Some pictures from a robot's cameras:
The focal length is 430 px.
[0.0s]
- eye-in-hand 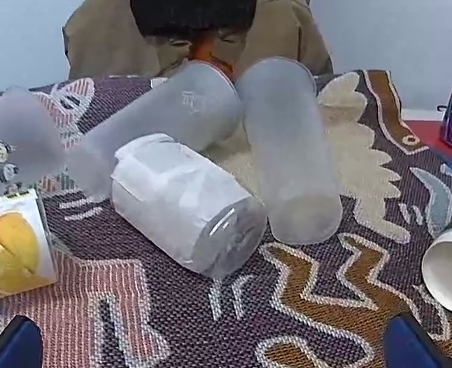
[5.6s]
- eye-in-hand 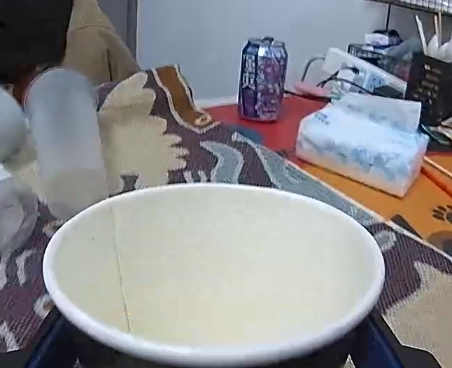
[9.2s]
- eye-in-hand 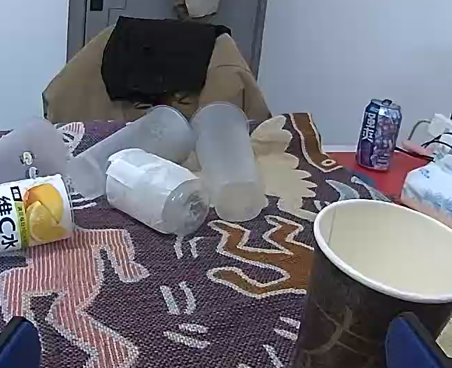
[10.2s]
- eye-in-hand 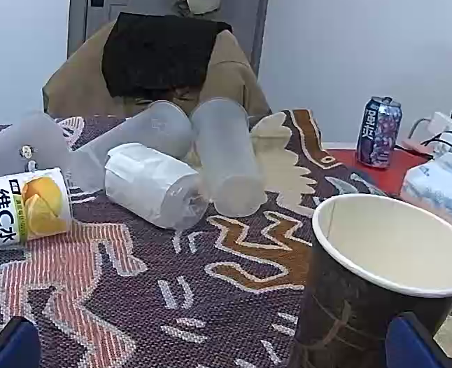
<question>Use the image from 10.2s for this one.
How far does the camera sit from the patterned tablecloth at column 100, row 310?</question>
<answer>31.4 cm</answer>
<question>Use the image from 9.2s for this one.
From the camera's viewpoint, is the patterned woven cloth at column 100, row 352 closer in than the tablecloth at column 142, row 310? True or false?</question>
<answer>true</answer>
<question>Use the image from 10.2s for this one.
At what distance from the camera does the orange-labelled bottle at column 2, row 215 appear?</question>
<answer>33.5 cm</answer>
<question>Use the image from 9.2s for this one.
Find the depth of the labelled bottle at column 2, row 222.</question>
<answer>33.5 cm</answer>
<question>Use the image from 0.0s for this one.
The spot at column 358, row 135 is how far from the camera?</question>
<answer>50.0 cm</answer>
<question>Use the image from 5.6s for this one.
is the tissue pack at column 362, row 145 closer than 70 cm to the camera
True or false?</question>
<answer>true</answer>
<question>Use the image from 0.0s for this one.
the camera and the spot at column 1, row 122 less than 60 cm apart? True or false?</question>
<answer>true</answer>
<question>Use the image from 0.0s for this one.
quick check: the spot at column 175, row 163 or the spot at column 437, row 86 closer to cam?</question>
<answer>the spot at column 175, row 163</answer>
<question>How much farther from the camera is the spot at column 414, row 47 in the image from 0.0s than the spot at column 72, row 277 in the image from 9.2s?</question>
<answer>86.7 cm</answer>
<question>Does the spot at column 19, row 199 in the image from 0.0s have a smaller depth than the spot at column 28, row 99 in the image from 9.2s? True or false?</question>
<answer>true</answer>
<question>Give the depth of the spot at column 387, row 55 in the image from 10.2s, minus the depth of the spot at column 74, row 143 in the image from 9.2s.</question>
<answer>70.8 cm</answer>
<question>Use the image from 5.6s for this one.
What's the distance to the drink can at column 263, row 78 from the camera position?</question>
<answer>58.6 cm</answer>
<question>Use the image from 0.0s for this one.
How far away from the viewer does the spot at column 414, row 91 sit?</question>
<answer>125.0 cm</answer>
